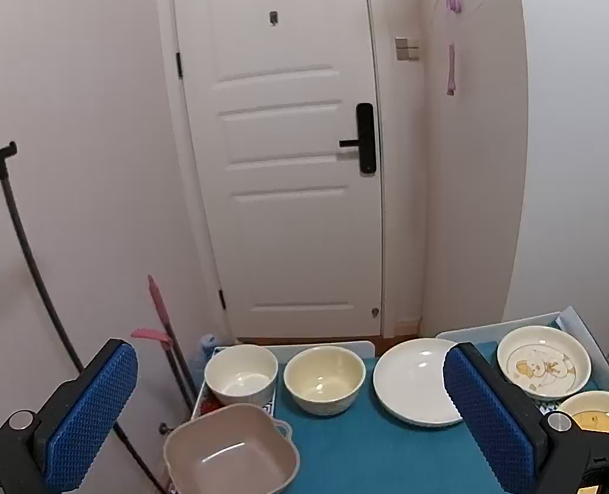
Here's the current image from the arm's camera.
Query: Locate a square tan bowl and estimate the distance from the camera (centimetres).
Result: (232, 460), 38.3 centimeters
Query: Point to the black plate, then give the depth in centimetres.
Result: I can't tell, because I don't see any black plate.
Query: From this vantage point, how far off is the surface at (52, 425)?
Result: About 6.1 centimeters.
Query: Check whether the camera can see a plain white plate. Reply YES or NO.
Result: YES.
